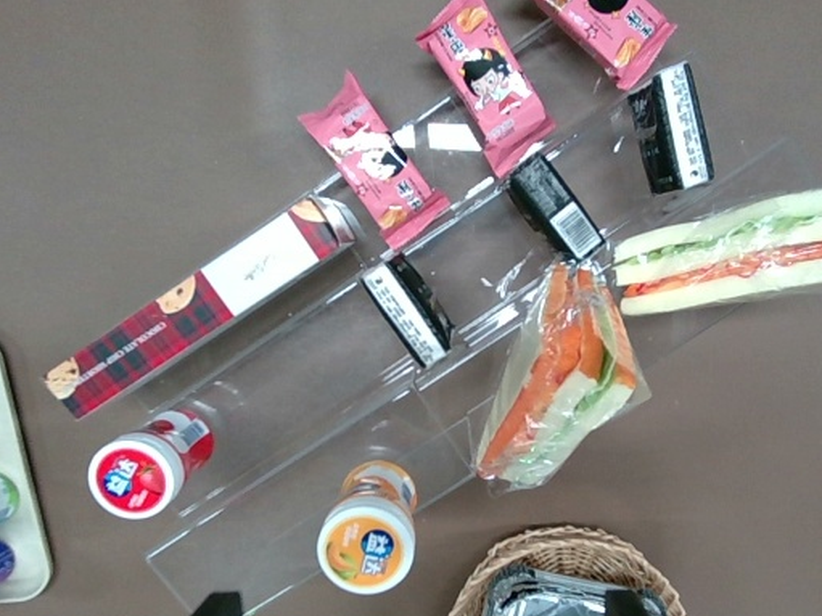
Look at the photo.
### If I'm looking into the lens and want the sandwich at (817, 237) moved next to the small black packet at (538, 190), do I move it to my right or left?
right

### If you guide a person sharing the camera's view toward the small black packet at (538, 190) by clock directions, with 12 straight ahead, is it closer to 9 o'clock or 3 o'clock?
3 o'clock

